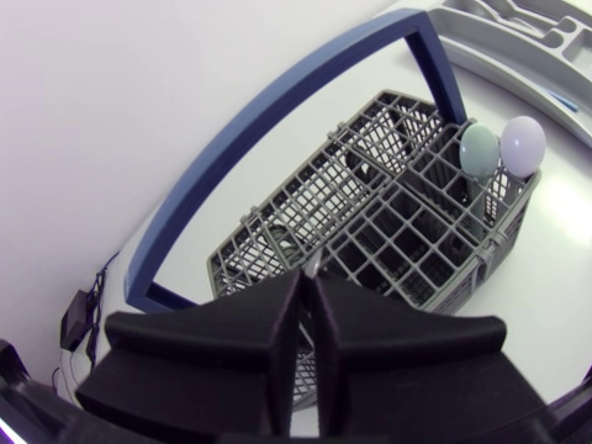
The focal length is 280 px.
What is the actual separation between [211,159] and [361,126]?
14.7 cm

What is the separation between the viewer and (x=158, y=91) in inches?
18.46

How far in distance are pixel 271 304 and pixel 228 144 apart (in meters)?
0.062

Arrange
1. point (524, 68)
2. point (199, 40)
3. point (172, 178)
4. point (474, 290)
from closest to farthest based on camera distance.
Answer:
point (474, 290) → point (524, 68) → point (199, 40) → point (172, 178)

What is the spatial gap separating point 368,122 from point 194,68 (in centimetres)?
43.3

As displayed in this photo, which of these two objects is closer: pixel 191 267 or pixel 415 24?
pixel 415 24

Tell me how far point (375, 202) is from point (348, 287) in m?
0.096

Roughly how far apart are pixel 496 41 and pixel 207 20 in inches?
19.72

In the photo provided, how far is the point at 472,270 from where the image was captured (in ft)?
0.413

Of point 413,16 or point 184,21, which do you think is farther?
point 184,21

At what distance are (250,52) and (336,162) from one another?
0.436m

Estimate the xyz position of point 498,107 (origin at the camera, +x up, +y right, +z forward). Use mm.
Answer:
(136, 249, 256)

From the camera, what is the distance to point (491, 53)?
0.284 meters

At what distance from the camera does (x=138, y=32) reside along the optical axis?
0.370 metres

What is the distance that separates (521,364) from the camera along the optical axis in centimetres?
15.2

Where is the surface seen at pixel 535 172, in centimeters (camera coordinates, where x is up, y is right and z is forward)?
(2.4, 13.0, 10.9)

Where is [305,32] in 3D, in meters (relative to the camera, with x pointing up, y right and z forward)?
(0.404, 0.017, 0.500)

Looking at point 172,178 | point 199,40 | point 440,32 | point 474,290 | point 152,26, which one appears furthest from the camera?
point 172,178

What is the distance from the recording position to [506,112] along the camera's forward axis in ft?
0.811

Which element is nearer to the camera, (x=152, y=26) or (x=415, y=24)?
(x=415, y=24)

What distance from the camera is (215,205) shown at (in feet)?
1.584

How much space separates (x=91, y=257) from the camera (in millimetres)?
647

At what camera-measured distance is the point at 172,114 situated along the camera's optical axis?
514 mm
